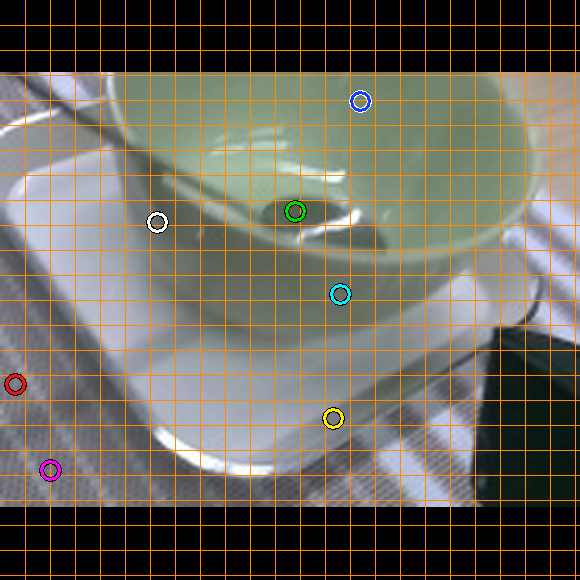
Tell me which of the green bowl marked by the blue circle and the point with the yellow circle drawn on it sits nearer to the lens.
point with the yellow circle drawn on it

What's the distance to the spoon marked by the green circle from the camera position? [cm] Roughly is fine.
27

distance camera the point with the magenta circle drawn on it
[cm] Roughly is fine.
19

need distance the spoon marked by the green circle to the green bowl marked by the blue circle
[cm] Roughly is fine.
4

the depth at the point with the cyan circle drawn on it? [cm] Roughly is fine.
19

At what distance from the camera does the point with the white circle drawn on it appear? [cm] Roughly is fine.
19

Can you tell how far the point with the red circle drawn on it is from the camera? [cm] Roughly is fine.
21

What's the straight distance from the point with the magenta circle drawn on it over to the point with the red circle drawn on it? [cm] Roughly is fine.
3

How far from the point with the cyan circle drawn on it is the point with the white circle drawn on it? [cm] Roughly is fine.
5

